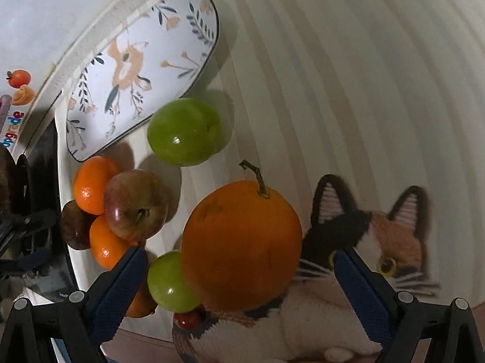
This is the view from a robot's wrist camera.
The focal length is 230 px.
When the apple at (136, 197) is moved to the stem at (246, 165), does it go right or left in the photo?
Answer:
Right
Express, in the camera's frame, the shift needed to bring the apple at (136, 197) to the location of the green fruit at (184, 130): left/right, up/down, forward/back. Answer in inches.
Answer:
Right 1.8 in, up 2.0 in, back 0.7 in
As the image shows it, is the stem at (246, 165) left or right of the apparently patterned plate at (157, 57)?
Answer:
Right
Would the green fruit at (184, 130) be too wide for fingers opened to 0.92 in?
Answer:
Yep
The apple at (136, 197) stays where it is. Does the apparently patterned plate at (157, 57) need to move up or down in the image to get there?
Answer:
Down
is the apparently patterned plate at (157, 57) down or up from the stem at (246, 165) in the photo? one word answer
Answer:
Up
